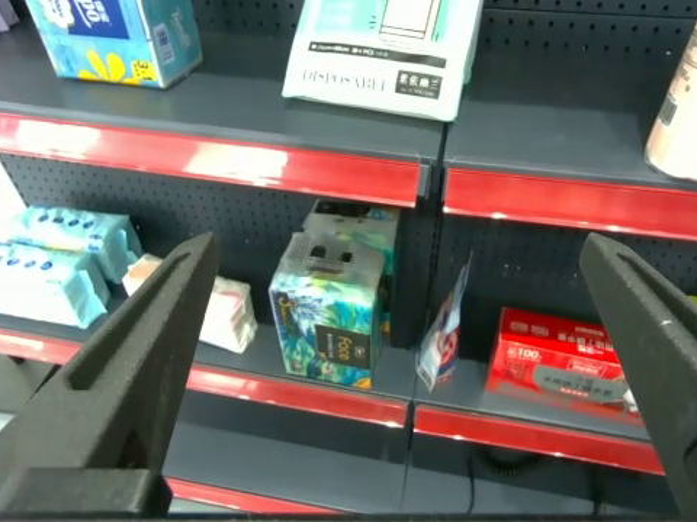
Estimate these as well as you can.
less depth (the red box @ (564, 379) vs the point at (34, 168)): The red box @ (564, 379).
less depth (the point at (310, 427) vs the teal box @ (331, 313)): The teal box @ (331, 313).
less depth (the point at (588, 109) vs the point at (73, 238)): The point at (588, 109).
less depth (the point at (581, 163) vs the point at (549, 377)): The point at (581, 163).
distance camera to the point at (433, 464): 98 centimetres.
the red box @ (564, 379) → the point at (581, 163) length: 35 centimetres.
